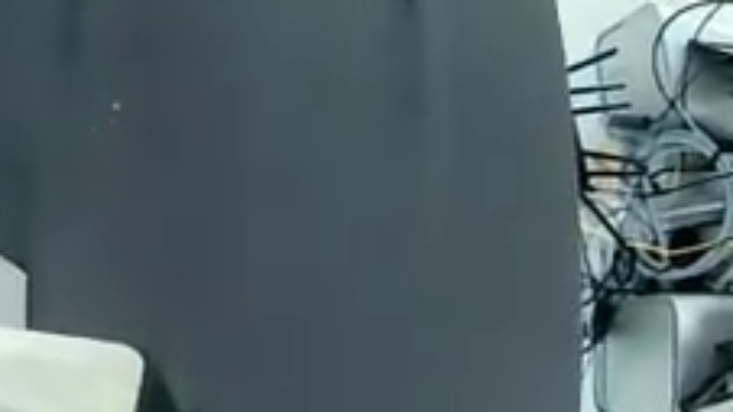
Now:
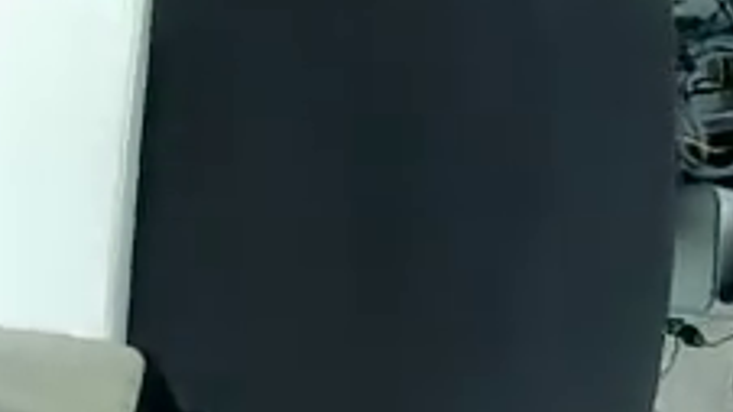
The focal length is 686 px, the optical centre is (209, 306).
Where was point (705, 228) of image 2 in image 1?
[663, 338]
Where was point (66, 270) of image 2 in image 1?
out of view
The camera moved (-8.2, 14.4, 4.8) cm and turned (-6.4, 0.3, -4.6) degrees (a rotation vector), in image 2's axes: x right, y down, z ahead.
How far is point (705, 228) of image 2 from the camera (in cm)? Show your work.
In image 1: (663, 338)
Lens distortion: too large to triangulate
Estimated depth ≈ 93.4 cm
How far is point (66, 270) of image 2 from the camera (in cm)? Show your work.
In image 1: out of view, so can't triangulate
Estimated depth ≈ 39.4 cm
